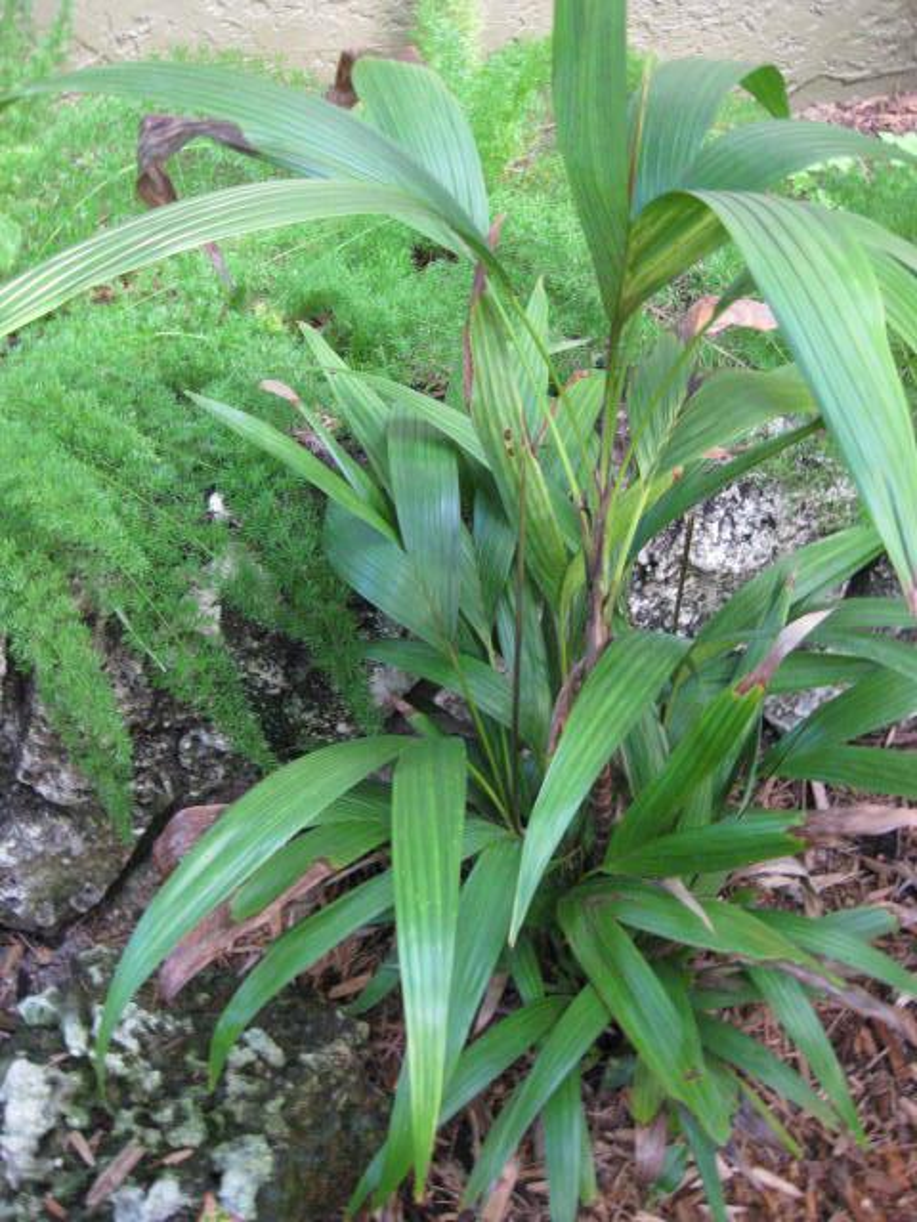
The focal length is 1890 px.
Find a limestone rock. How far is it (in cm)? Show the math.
Location: (723, 550)
Endpoints: (631, 610), (845, 485)
Size in the image = √((845 - 631)² + (610 - 485)²) = 248 px
Actual size ≈ 23.0 cm
Depth = focal length · actual size / size in the image = 1890 · 23.0 / 248 = 175.3 cm
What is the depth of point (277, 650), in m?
1.670
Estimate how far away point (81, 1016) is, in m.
1.553
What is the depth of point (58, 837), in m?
1.683
